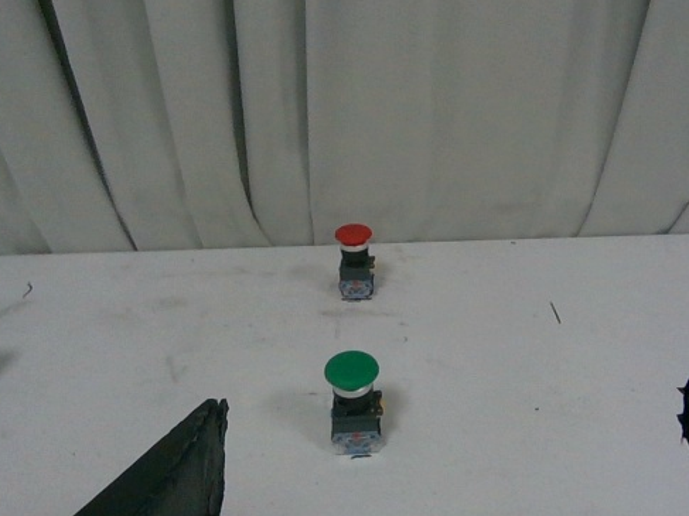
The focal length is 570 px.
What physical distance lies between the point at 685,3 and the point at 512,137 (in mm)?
204

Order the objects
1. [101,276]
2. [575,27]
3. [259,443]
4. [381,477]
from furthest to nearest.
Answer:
[101,276] → [575,27] → [259,443] → [381,477]

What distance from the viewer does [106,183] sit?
27.38 inches

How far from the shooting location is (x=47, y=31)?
24.01 inches

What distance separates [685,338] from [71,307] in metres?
0.641

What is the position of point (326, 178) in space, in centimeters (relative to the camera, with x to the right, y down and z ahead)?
(-2.0, -9.1, 65.9)

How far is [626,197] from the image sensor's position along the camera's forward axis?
64.8cm

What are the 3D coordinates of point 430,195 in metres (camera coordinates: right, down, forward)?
(0.103, -0.074, 0.667)

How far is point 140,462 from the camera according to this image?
0.267 feet

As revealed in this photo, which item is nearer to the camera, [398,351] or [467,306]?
[398,351]

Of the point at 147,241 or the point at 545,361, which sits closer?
the point at 545,361

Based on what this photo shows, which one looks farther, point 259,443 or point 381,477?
point 259,443

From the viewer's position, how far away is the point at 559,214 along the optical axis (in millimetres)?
672

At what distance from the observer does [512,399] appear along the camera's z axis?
46.3 cm

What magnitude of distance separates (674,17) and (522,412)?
411 mm

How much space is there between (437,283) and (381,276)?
6.6cm

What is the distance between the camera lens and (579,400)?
455mm

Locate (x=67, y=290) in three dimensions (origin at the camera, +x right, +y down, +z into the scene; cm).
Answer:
(-31.9, 3.8, 67.3)

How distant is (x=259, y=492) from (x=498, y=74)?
459 millimetres

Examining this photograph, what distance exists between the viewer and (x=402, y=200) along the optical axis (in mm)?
672

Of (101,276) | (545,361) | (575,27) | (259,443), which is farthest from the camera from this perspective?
(101,276)

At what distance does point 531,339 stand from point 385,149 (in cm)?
26.3

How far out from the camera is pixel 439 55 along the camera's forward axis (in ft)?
1.889
